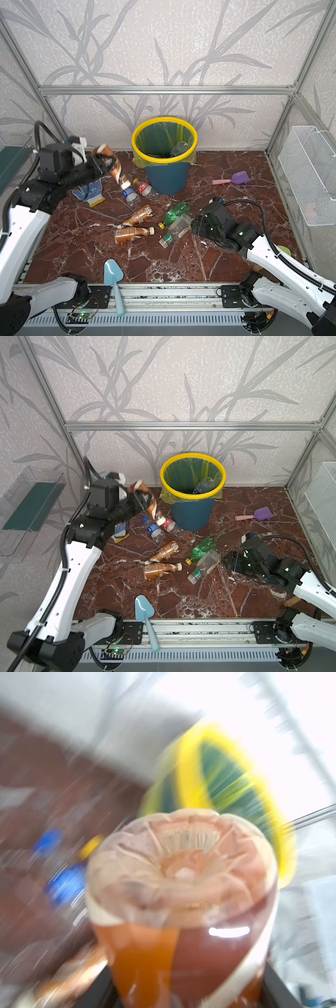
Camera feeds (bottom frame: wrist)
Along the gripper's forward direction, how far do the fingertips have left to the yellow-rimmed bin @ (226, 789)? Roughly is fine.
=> It's 37 cm.
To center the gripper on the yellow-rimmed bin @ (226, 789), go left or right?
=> From what I can see, right.
